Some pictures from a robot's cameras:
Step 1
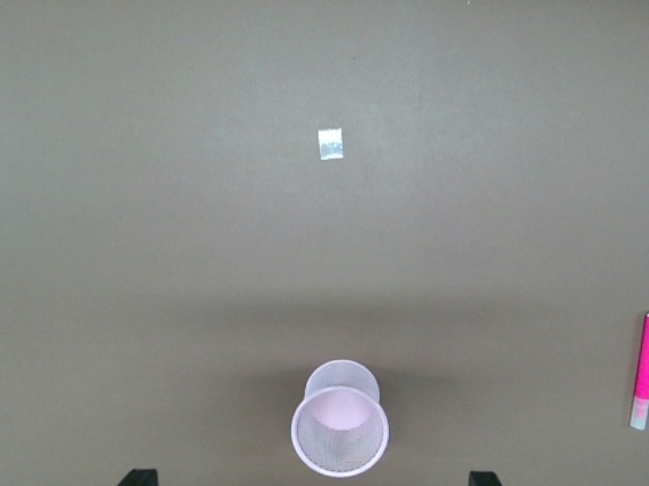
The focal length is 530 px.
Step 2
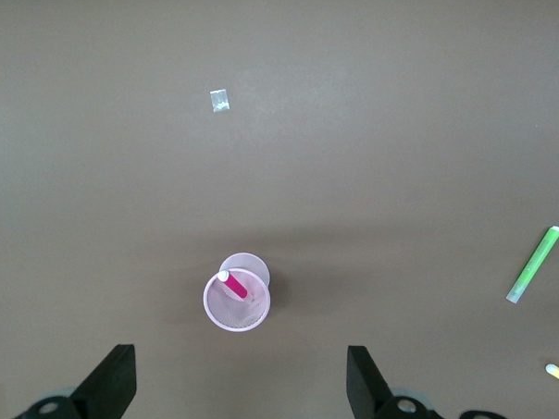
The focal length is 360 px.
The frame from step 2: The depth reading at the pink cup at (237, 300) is 56.9 cm.
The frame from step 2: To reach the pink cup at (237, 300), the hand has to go left.
